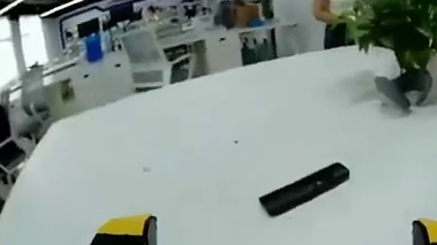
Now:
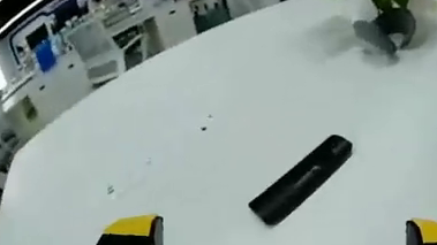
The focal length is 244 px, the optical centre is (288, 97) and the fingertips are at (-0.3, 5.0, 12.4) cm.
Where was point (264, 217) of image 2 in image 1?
[270, 211]
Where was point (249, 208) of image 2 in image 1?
[259, 201]
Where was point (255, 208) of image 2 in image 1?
[264, 202]
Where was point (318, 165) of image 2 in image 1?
[321, 181]
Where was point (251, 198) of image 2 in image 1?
[262, 194]
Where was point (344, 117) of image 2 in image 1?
[350, 152]
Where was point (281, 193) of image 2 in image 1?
[288, 196]
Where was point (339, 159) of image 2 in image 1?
[338, 180]
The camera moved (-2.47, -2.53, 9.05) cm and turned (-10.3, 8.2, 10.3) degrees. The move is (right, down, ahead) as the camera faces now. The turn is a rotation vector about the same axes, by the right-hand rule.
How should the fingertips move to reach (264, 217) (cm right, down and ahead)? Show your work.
Match in image 1: (270, 211)
Lens distortion: noticeable, but triangulation still works here
Without the rotation = (270, 211) rotated by (10.3, -8.2, -10.3) degrees = (253, 167)
Shift in y = 167 - 217 = -50 px
Pixels from centre = 167 - 97 = 70 px
Depth = (focal length * move down - pixels from centre * move ahead) / shift = (244 * (-2.53) - 70 * 9.05) / (-50) = (-617.32 - 633.5) / (-50) = -1250.82 / (-50) = 25.0 cm
Right of the camera ~ -2.7 cm
Down from the camera ~ 13.5 cm
From the fingertips = (right, down, depth) - fingertips = (-2.7, 13.5, 25.0) - (-0.3, 5.0, 12.4) = (-2.4, 8.5, 12.6) cm
If I closed now, would that point be between the fingertips? no
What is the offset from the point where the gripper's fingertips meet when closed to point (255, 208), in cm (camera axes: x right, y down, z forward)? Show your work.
Match in image 1: (264, 202)
Lens distortion: noticeable, but triangulation still works here
Without the rotation = (264, 202) rotated by (10.3, -8.2, -10.3) degrees = (245, 160)
Shift in y = 160 - 208 = -48 px
Pixels from centre = 160 - 97 = 63 px
Depth = (focal length * move down - pixels from centre * move ahead) / shift = (244 * (-2.53) - 63 * 9.05) / (-48) = (-617.32 - 570.15) / (-48) = -1187.47 / (-48) = 24.7 cm
Right of the camera ~ -3.6 cm
Down from the camera ~ 12.2 cm
From the fingertips = (right, down, depth) - fingertips = (-3.6, 12.2, 24.7) - (-0.3, 5.0, 12.4) = (-3.3, 7.2, 12.3) cm
If I closed now, would that point be between the fingertips? no
